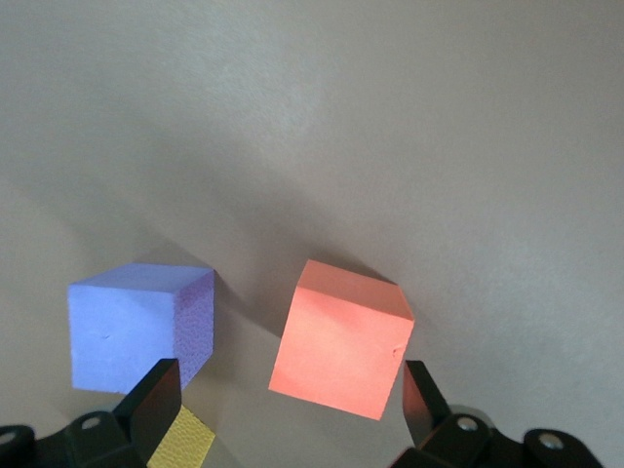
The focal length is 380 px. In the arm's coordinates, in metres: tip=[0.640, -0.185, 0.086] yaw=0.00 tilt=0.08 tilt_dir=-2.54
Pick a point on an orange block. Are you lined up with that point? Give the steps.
Orange block: at (349, 324)
Where the gripper would land: (298, 350)
Error right in the image ≈ 0.026 m
Error up in the image ≈ 0.015 m
Image right, in the arm's axes = (cos(yaw), sin(yaw)) = (cos(0.00), sin(0.00)) = (1.000, 0.000)
Image up, in the arm's axes = (-sin(yaw), cos(yaw)) = (0.000, 1.000)
Move = error right × image right + error up × image up = 0.026 × (1.000, 0.000) + 0.015 × (0.000, 1.000) = (0.026, 0.015) m
New position = tip + move = (0.640, -0.185) + (0.026, 0.015) = (0.666, -0.170) m
Distance to move = √(0.026² + 0.015²) = 0.030 m
Lined up (within 0.02 m)? 0.030 ≥ 0.02, so no
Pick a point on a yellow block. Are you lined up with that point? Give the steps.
Yellow block: at (187, 441)
Where the gripper would land: (298, 350)
Error right in the image ≈ -0.081 m
Error up in the image ≈ -0.083 m
Image right, in the arm's axes = (cos(yaw), sin(yaw)) = (cos(0.00), sin(0.00)) = (1.000, 0.000)
Image up, in the arm's axes = (-sin(yaw), cos(yaw)) = (0.000, 1.000)
Move = error right × image right + error up × image up = -0.081 × (1.000, 0.000) + (-0.083) × (0.000, 1.000) = (-0.081, -0.083) m
New position = tip + move = (0.640, -0.185) + (-0.081, -0.083) = (0.559, -0.268) m
Distance to move = √((-0.081)² + (-0.083)²) = 0.116 m
Lined up (within 0.02 m)? 0.116 ≥ 0.02, so no
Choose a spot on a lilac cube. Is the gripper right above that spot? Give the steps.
Lilac cube: at (137, 314)
Where the gripper would land: (298, 350)
Error right in the image ≈ -0.086 m
Error up in the image ≈ 0.018 m
Image right, in the arm's axes = (cos(yaw), sin(yaw)) = (cos(0.00), sin(0.00)) = (1.000, 0.000)
Image up, in the arm's axes = (-sin(yaw), cos(yaw)) = (0.000, 1.000)
Move = error right × image right + error up × image up = -0.086 × (1.000, 0.000) + 0.018 × (0.000, 1.000) = (-0.086, 0.018) m
New position = tip + move = (0.640, -0.185) + (-0.086, 0.018) = (0.554, -0.167) m
Distance to move = √((-0.086)² + 0.018²) = 0.088 m
Lined up (within 0.02 m)? 0.088 ≥ 0.02, so no
